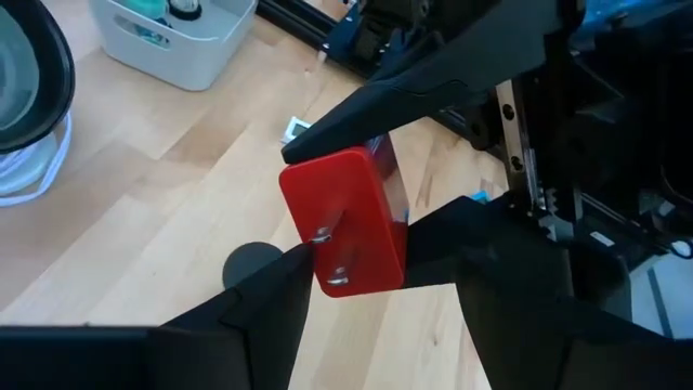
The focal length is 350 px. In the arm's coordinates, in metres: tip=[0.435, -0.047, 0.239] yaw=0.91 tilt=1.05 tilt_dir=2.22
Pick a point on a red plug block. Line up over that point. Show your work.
Red plug block: at (342, 189)
Going straight down, the gripper lands at: (382, 259)
Gap right in the image ~ -0.019 m
Gap up in the image ~ 0.013 m
Image right, in the arm's axes = (cos(yaw), sin(yaw)) = (cos(0.91), sin(0.91)) = (0.614, 0.790)
Image up, in the arm's axes = (-sin(yaw), cos(yaw)) = (-0.790, 0.614)
Move = gap right * image right + gap up * image up = -0.019 * (0.614, 0.790) + 0.013 * (-0.790, 0.614) = (-0.022, -0.007) m
Goal = tip + move = (0.435, -0.047) + (-0.022, -0.007) = (0.413, -0.054) m
Length of the move = sqrt((-0.022)**2 + (-0.007)**2) = 0.023 m
Lined up already (within 0.02 m)? 0.023 >= 0.02, so no
